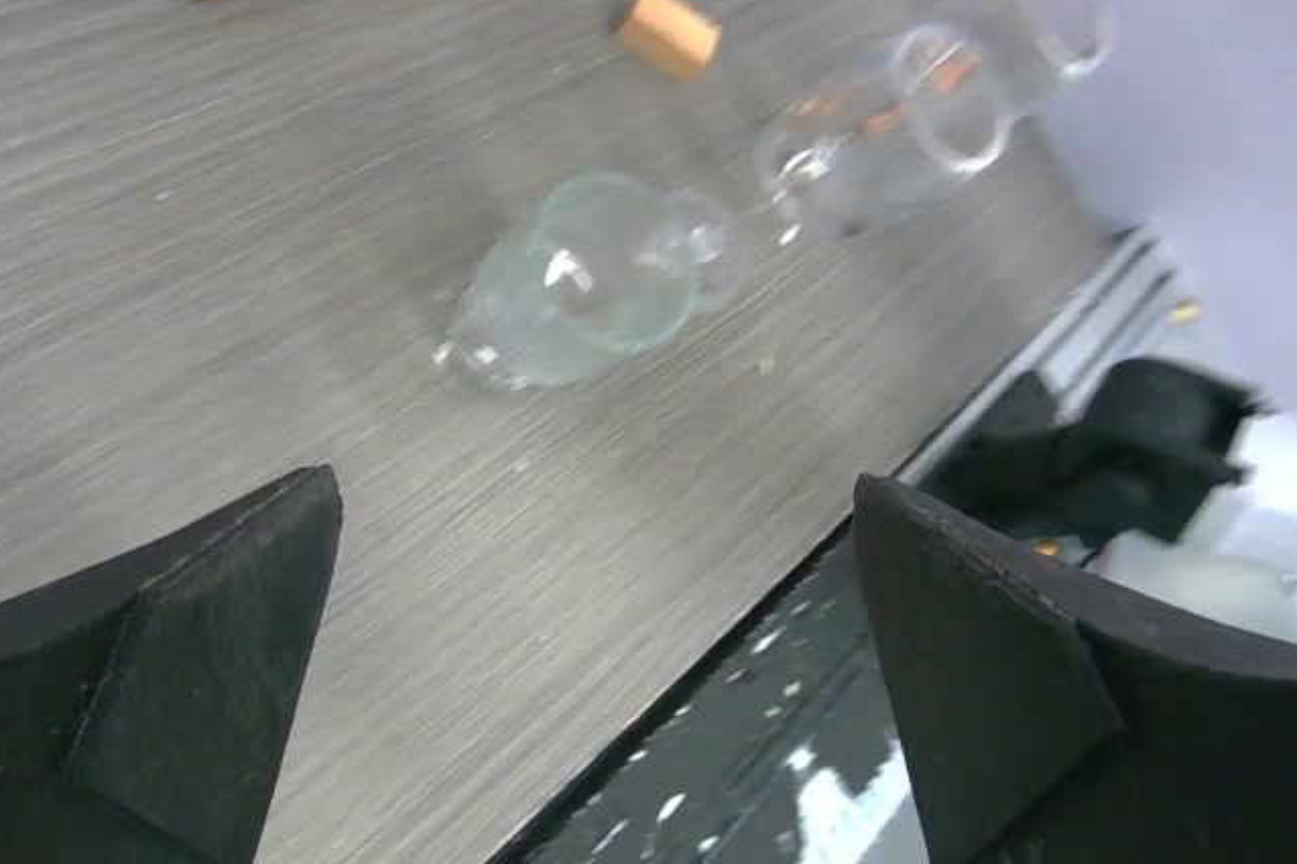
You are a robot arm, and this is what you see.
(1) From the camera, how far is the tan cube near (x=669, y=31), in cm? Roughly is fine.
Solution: about 48 centimetres
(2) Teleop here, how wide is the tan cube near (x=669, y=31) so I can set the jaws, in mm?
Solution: about 50 millimetres
